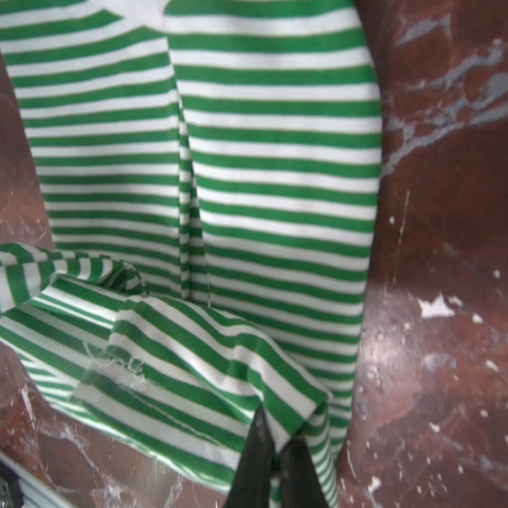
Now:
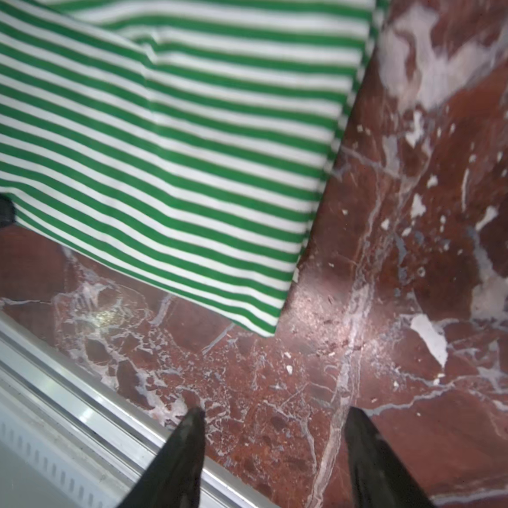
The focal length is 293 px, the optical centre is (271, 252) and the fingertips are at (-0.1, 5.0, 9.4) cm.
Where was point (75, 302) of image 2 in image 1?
[106, 497]
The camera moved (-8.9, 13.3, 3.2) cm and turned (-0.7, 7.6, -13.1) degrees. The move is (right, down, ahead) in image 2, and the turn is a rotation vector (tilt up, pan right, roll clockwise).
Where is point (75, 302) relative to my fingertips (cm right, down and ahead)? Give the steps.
In image 1: (106, 497)
Lens distortion: small, but non-square pixels can throw off triangulation
Depth by eye ≈ 22.0 cm
Right of the camera ≈ -14.7 cm
Down from the camera ≈ 3.5 cm
From the fingertips = (right, down, depth) − fingertips = (-14.7, 3.5, 22.0) − (-0.1, 5.0, 9.4) = (-14.6, -1.5, 12.6) cm
Would closing now pinch that exact spot? no
